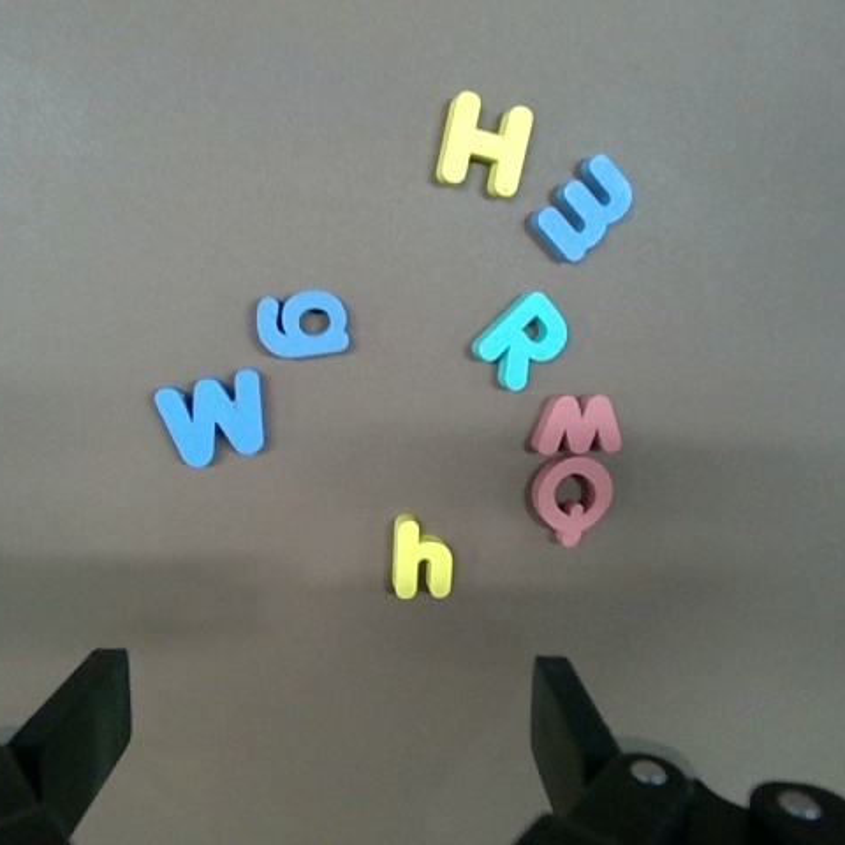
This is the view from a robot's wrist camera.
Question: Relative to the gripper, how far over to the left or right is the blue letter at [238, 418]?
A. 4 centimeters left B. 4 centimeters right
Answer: A

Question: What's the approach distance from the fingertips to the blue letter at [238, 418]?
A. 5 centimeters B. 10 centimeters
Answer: B

